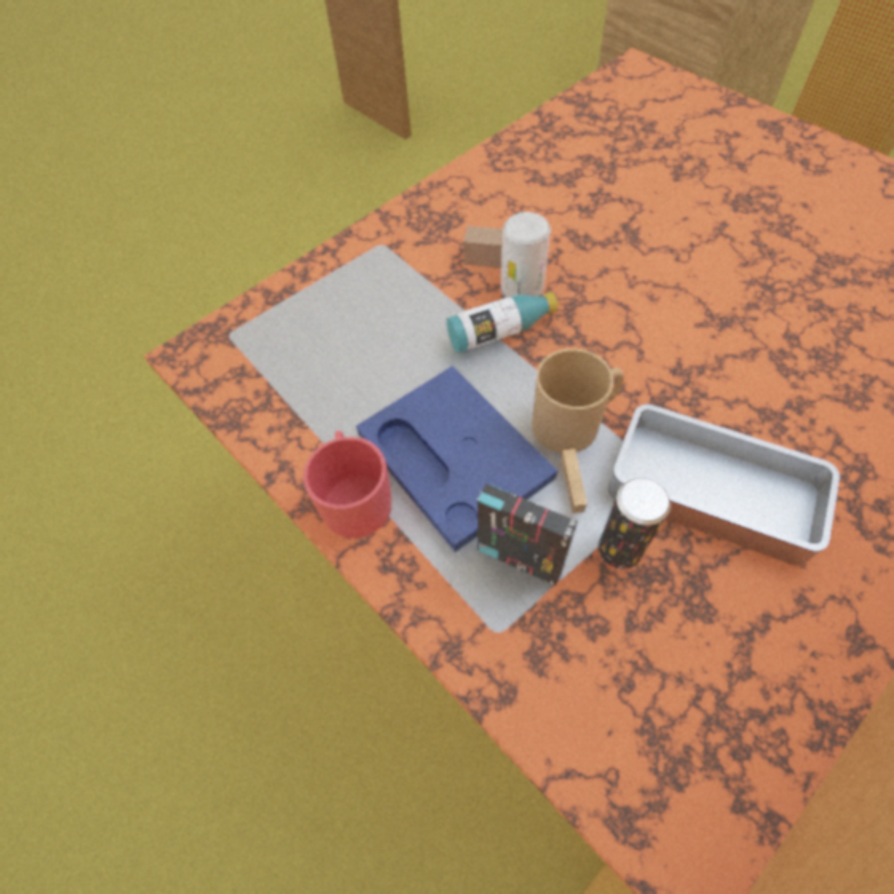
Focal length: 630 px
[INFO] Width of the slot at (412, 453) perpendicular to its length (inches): 1.9
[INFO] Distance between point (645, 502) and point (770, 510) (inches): 9.1
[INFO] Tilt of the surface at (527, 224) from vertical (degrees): 90
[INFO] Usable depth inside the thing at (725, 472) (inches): 1.7
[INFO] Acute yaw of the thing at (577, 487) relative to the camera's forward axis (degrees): 1
